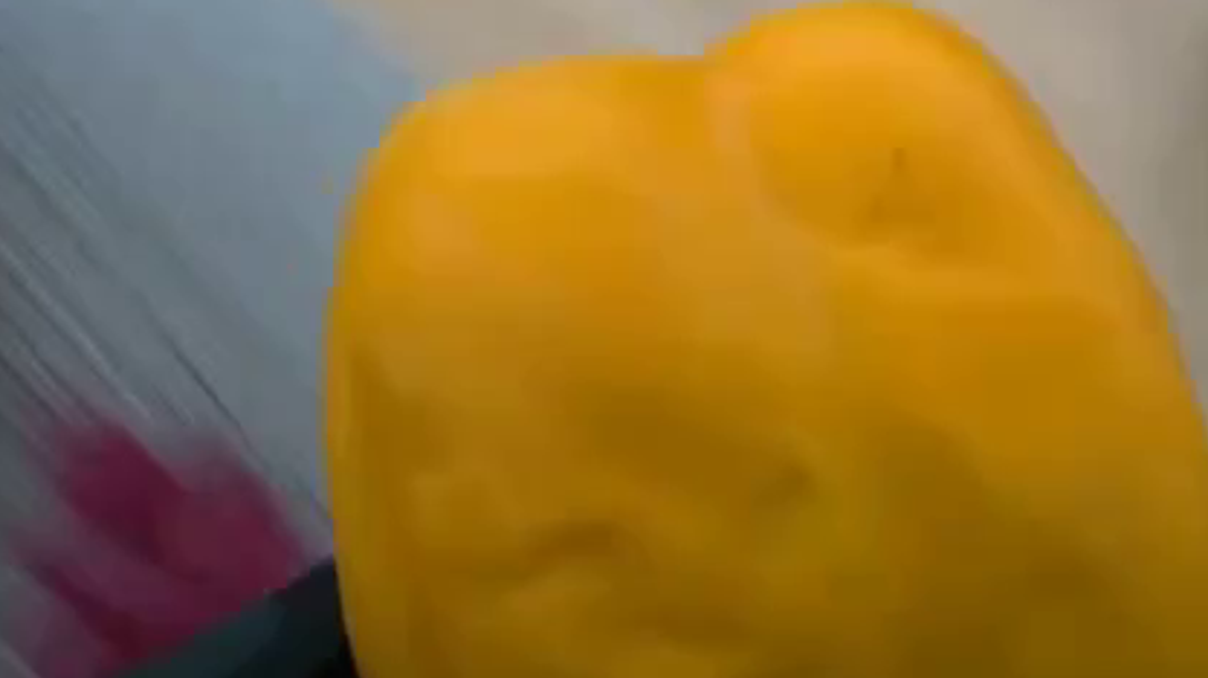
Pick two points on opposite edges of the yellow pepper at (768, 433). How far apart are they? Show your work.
Actual size: about 6.5 cm
Opposite edges: (325, 433), (1206, 433)
Size in the image = 1206 - 325 = 881 px
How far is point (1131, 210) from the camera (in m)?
0.211
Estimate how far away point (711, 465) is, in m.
0.063
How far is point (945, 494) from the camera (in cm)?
6.3
